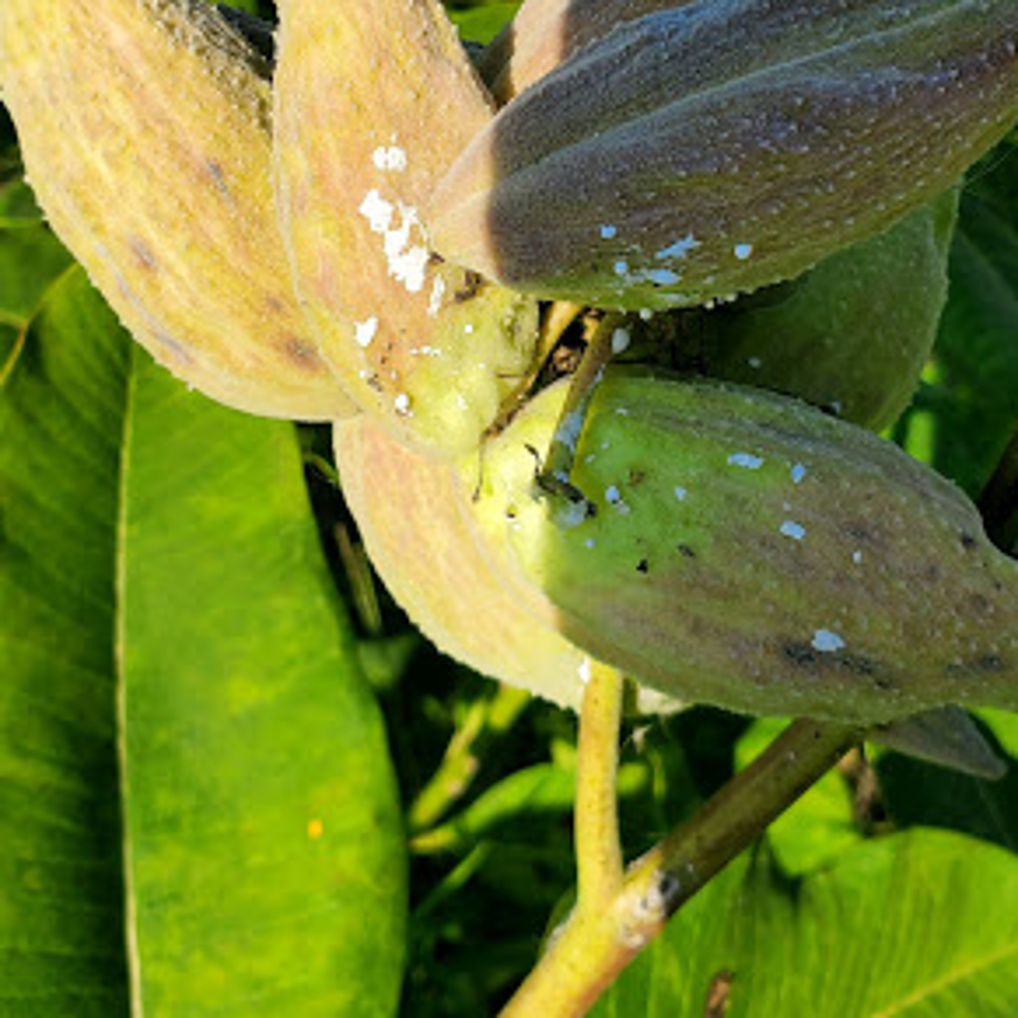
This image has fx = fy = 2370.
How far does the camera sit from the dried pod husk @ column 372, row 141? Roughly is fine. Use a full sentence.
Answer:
Seen from the camera, the dried pod husk @ column 372, row 141 lies at a depth of 0.27 m.
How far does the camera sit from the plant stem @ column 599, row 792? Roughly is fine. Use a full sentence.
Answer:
Seen from the camera, the plant stem @ column 599, row 792 lies at a depth of 0.31 m.
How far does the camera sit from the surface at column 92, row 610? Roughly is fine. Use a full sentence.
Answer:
Seen from the camera, the surface at column 92, row 610 lies at a depth of 0.38 m.
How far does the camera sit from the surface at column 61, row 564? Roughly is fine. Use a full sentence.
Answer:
Seen from the camera, the surface at column 61, row 564 lies at a depth of 0.38 m.
